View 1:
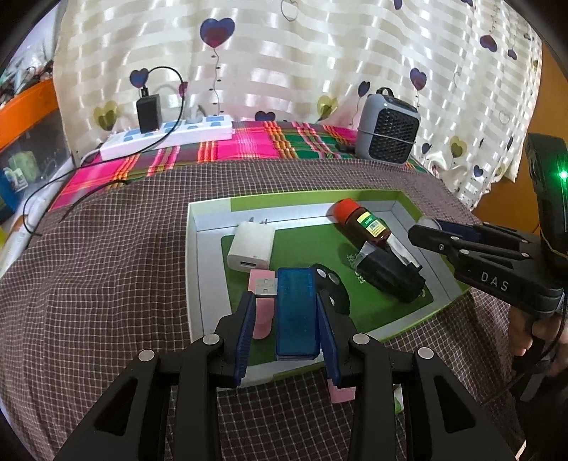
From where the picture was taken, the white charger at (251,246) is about 16.8 cm away.
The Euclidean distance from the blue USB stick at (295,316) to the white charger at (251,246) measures 7.7 cm.
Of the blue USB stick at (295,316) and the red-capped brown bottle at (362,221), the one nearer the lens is the blue USB stick.
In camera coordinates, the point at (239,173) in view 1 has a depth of 27.0 cm.
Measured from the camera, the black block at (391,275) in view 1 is 16.3 cm away.
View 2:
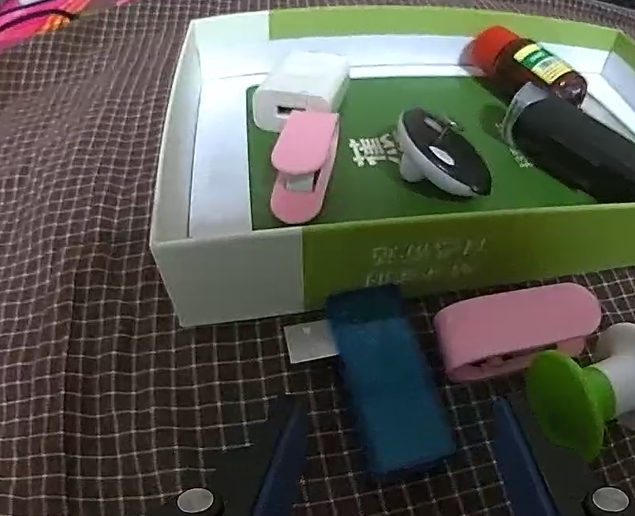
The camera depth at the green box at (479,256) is 13.5 cm.
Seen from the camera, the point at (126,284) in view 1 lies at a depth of 14.8 cm.
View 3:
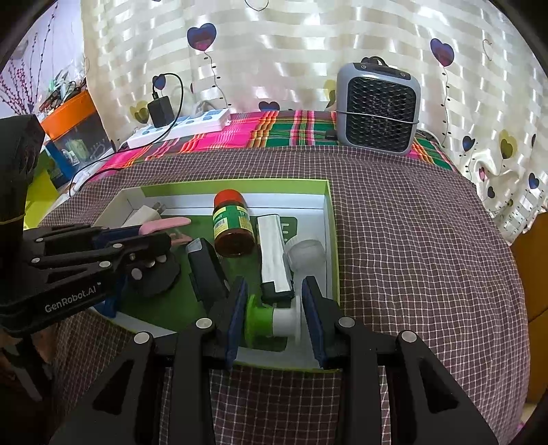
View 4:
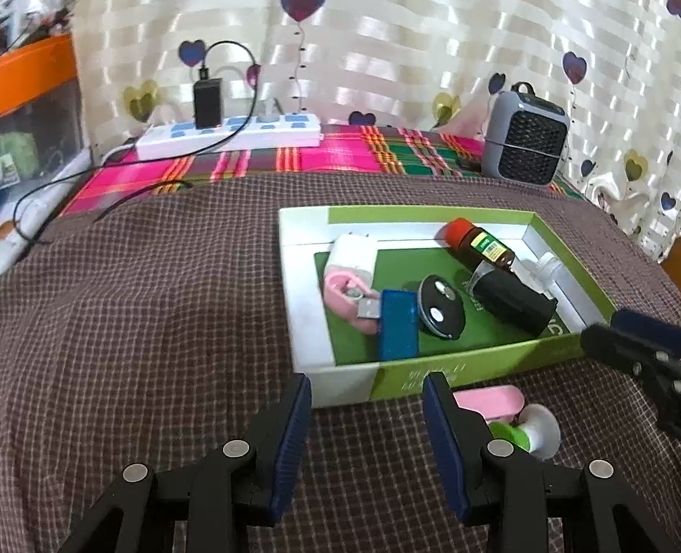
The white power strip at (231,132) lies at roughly 41.2 cm from the camera.
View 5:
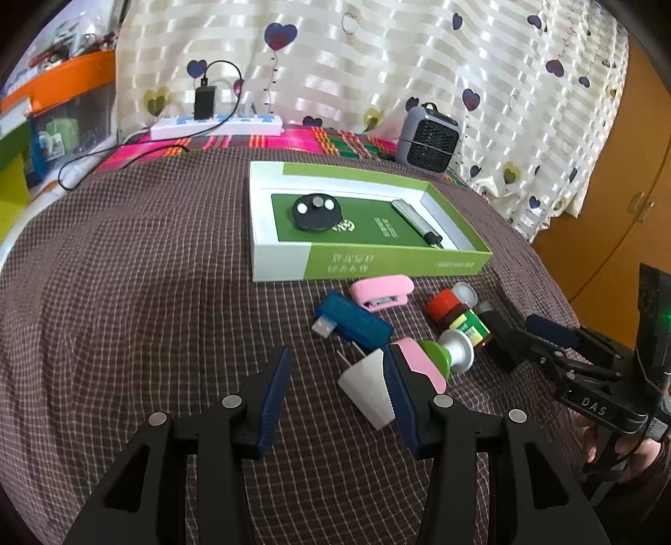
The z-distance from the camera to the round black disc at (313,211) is 23.2 cm.
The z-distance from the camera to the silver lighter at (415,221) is 28.7 cm.
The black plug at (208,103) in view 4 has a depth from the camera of 39.2 cm.
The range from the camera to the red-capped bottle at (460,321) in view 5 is 17.8 cm.
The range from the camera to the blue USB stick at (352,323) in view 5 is 16.8 cm.
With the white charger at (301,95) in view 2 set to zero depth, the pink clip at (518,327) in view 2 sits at -6.2 cm.
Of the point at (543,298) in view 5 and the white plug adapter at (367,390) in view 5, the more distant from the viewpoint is the point at (543,298) in view 5.
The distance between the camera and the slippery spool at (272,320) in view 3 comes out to 10.7 cm.
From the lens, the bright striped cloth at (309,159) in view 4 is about 41.0 cm away.
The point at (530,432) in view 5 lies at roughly 5.2 cm from the camera.
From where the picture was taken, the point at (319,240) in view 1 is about 20.9 cm away.
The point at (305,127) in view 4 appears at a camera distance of 43.1 cm.
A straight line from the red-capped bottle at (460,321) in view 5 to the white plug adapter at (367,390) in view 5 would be 9.3 cm long.
